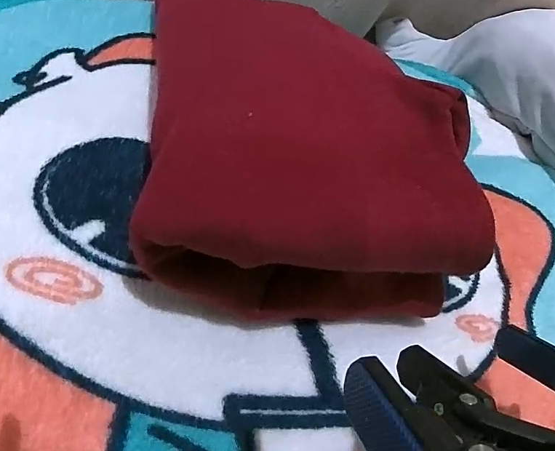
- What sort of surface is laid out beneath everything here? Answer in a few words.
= A fuzzy cartoon-print blanket
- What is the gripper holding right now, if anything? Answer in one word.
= Nothing
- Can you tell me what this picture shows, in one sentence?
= A folded dark red piece of fabric lies on a plush blanket with a big cartoon face, with a black gripper at the lower right and a pale pillow-like item at the upper right.
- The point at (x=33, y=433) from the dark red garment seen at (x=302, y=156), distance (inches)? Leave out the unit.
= 6.5
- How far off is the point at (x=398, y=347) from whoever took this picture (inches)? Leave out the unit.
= 9.5
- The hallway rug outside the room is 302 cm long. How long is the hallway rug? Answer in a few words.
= 302 cm
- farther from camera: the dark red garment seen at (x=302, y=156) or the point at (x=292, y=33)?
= point at (x=292, y=33)
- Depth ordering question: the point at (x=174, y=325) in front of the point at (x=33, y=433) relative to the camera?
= No.
